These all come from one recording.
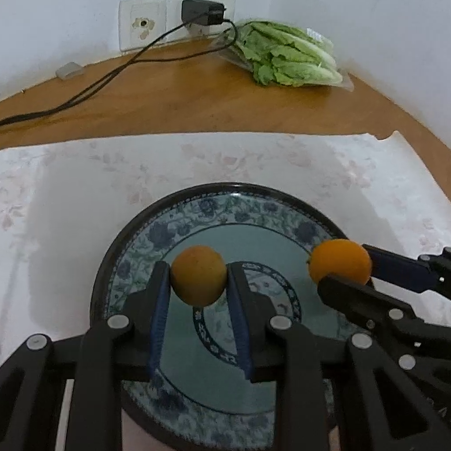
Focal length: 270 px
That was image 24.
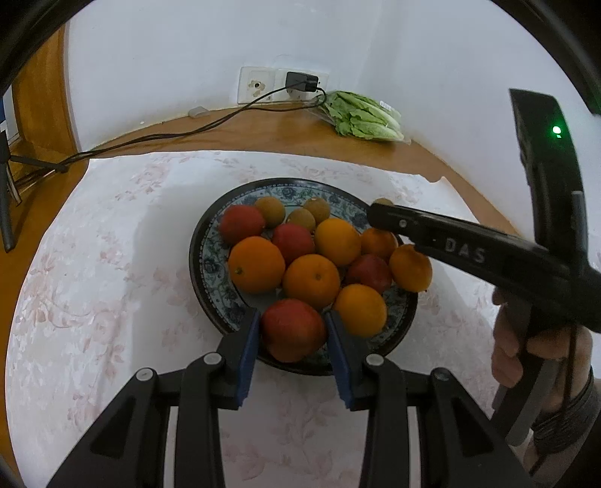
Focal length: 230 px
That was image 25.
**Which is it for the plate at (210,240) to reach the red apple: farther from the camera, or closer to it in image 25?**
closer

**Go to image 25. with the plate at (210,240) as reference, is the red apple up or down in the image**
down

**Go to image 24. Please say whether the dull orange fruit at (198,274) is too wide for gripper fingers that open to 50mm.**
no

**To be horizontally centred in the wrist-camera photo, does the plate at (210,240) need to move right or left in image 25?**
right

